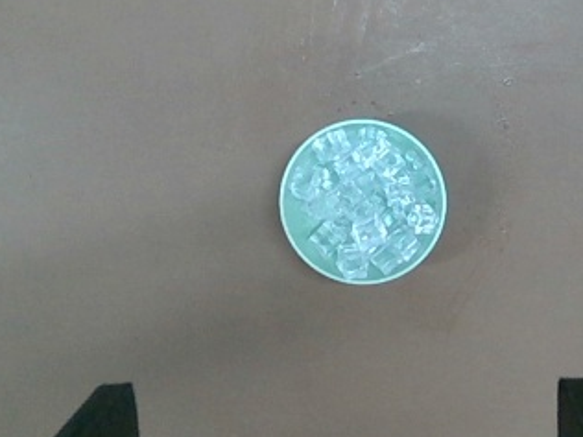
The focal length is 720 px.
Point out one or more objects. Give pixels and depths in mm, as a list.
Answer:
- bowl [294,174]: 583 mm

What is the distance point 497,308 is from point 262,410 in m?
0.23

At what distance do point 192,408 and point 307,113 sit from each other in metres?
0.29

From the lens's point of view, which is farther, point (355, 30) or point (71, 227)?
point (71, 227)

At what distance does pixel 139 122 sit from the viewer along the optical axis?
2.128 feet

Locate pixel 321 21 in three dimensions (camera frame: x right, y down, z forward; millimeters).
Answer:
(26, -170, 604)

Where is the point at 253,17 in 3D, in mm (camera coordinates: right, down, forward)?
(-33, -174, 614)

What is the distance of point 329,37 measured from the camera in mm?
606

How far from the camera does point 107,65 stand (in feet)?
2.11

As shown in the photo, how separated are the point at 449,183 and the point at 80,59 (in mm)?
342

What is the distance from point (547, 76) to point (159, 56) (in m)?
0.34

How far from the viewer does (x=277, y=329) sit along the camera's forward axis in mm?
663

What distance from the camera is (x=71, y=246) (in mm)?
681

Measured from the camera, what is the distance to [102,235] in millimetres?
674

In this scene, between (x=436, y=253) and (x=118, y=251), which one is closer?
(x=436, y=253)

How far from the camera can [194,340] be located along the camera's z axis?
67.8 centimetres

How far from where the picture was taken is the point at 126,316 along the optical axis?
2.247 feet

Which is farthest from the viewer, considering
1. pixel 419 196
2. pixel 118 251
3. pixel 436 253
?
pixel 118 251
